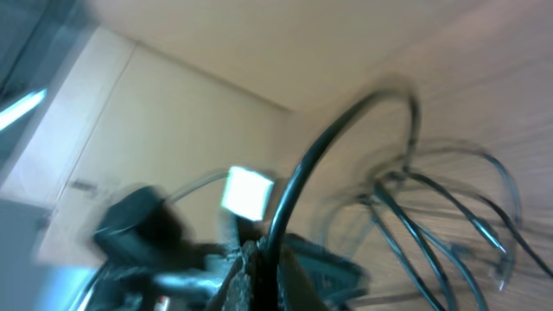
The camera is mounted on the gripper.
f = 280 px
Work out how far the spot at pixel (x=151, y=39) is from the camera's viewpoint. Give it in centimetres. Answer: Its depth is about 95.2 cm.
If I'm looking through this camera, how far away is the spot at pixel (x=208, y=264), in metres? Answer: The camera is 0.255 m from the spot at pixel (x=208, y=264).
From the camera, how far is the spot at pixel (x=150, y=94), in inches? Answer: About 39.1 in from the camera.
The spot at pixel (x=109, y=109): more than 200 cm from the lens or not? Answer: Nope.
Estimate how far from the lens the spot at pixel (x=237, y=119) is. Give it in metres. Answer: That's 1.104 m.
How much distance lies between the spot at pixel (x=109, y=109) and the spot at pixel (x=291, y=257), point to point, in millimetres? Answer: About 1035 mm.
